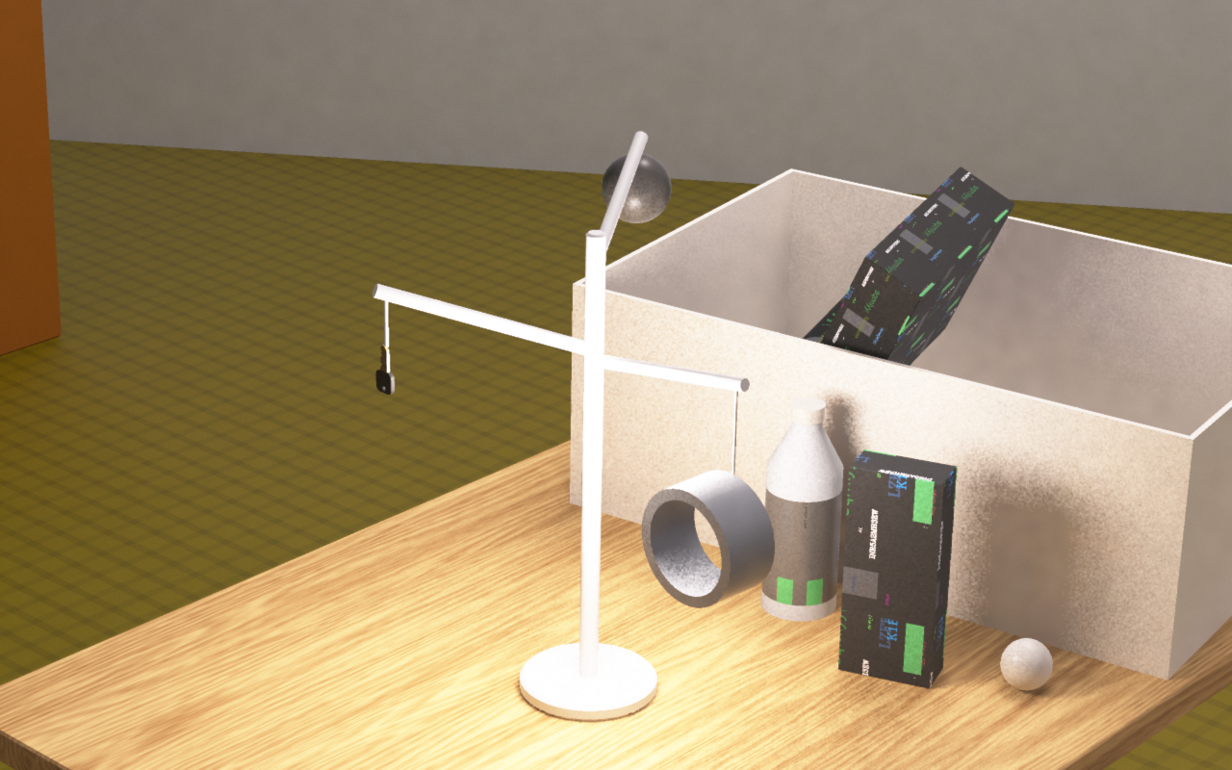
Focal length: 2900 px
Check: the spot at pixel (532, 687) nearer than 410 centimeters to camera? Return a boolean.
True
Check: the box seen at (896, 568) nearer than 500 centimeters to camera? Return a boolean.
True
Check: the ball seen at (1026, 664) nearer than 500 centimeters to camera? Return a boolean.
True
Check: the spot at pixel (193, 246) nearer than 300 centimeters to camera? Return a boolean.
False
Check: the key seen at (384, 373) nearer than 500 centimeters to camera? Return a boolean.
True
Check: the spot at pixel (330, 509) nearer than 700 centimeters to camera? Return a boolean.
True
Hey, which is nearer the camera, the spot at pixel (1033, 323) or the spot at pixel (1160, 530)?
spot at pixel (1160, 530)
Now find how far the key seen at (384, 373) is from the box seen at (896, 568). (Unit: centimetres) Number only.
46
